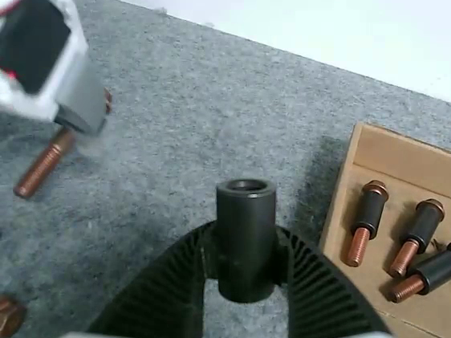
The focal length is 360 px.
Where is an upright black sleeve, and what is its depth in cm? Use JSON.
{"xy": [245, 228], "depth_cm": 11.2}
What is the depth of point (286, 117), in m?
0.34
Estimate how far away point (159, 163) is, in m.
0.27
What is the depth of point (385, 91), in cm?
41.6
